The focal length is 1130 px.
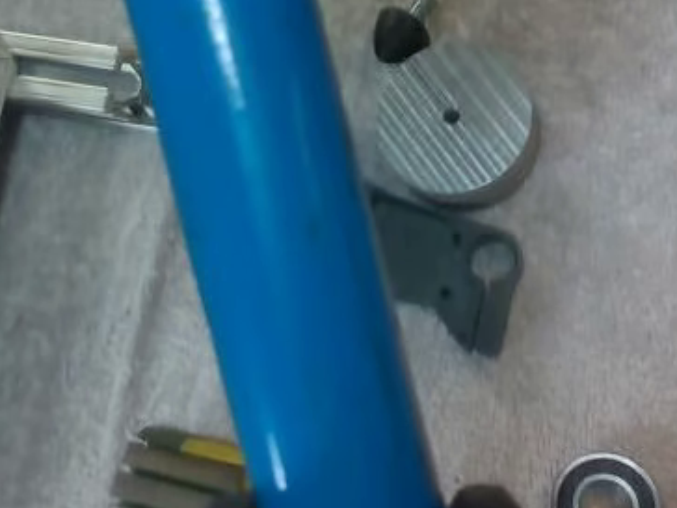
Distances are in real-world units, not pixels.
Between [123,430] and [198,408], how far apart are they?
0.028 metres

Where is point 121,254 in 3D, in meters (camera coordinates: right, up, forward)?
(-0.075, 0.000, 0.390)

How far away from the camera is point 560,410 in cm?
34.5

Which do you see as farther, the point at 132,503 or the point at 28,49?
the point at 28,49

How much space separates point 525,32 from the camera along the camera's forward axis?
0.365 metres

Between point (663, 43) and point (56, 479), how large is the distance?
244 mm

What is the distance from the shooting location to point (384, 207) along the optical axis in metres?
0.361

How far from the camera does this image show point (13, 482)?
38.9cm

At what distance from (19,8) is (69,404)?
5.82 inches

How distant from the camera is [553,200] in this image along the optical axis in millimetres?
355

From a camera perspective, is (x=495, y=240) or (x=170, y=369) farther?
(x=170, y=369)

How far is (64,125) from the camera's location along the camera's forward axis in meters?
0.405

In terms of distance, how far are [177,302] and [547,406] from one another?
0.127 metres

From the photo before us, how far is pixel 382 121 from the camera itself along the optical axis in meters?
0.348

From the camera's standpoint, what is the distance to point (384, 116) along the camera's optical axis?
0.348 m

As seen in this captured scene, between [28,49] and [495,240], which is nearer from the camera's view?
[495,240]

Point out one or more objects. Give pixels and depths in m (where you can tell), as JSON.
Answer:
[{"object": "small black bearing ring", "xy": [607, 503]}, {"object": "flat grey bracket", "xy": [454, 272], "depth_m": 0.352}, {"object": "long bright blue cylinder", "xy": [272, 246]}]

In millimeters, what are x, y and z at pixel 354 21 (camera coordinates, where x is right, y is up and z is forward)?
(5, 79, 382)
